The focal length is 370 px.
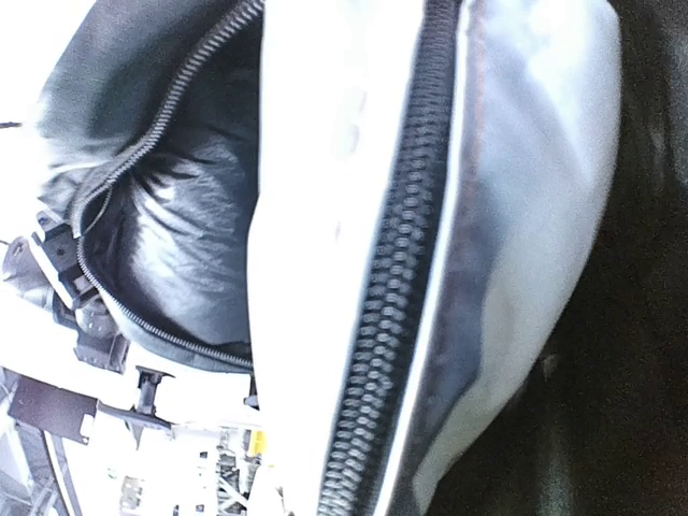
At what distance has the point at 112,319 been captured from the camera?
25.2 centimetres

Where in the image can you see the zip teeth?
(391, 291)

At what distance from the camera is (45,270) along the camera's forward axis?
17.6 centimetres

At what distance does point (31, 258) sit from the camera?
0.22 m

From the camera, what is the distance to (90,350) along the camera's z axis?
27.4cm
